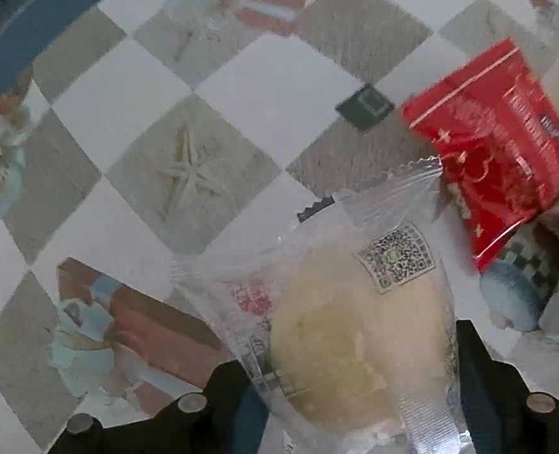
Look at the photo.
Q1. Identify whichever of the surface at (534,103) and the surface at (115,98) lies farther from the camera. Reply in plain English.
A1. Of the surface at (534,103) and the surface at (115,98), the one with the larger depth is the surface at (115,98).

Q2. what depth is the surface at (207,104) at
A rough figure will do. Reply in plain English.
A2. The camera's distance to the surface at (207,104) comes out to 7 inches.

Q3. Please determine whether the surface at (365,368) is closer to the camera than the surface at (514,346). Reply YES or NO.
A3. YES

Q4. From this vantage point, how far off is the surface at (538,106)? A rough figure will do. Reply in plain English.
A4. The distance from the camera to the surface at (538,106) is 5 inches.

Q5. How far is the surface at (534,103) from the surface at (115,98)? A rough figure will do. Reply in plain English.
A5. The direct distance between the surface at (534,103) and the surface at (115,98) works out to 8 inches.

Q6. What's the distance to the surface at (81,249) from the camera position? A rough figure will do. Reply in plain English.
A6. The camera sees the surface at (81,249) at a depth of 7 inches.

